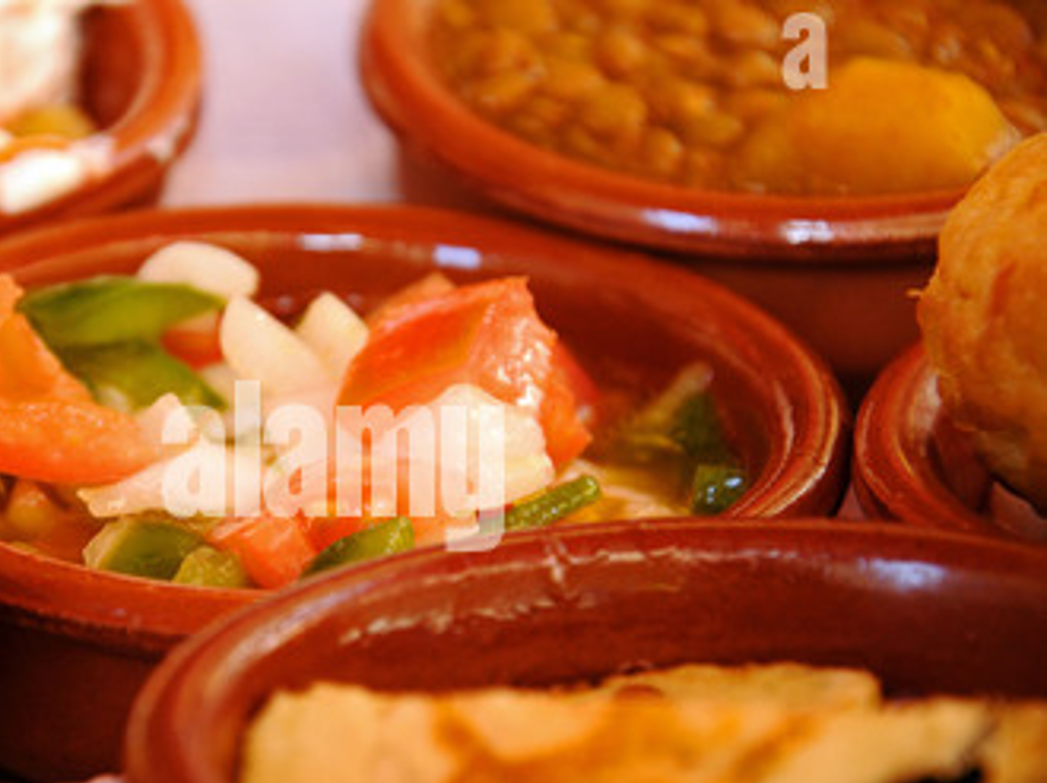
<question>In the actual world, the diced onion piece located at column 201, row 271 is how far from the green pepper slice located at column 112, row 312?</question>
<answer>Straight line: 1.9 centimeters.</answer>
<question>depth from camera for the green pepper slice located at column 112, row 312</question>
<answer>Depth: 37.8 centimeters.</answer>
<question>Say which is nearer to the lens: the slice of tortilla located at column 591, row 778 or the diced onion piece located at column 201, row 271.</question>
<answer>The slice of tortilla is closer.</answer>
